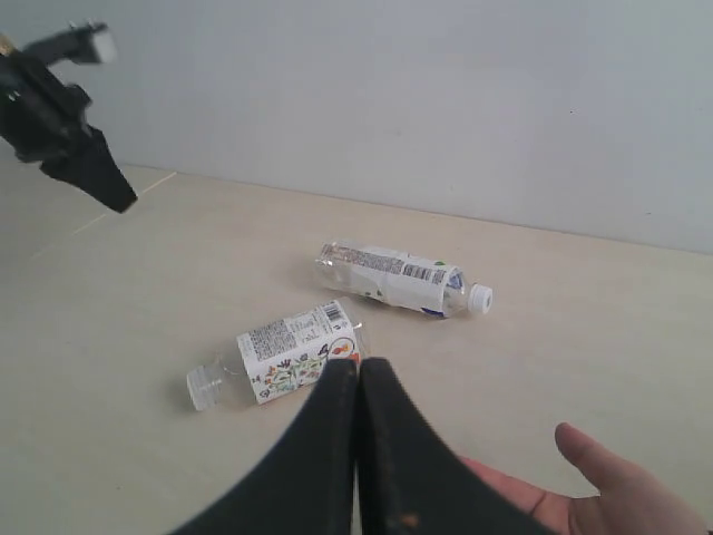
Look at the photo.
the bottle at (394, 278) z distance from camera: 24.1 inches.
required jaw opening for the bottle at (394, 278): 2.3 inches.
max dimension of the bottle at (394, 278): 8.4 inches.
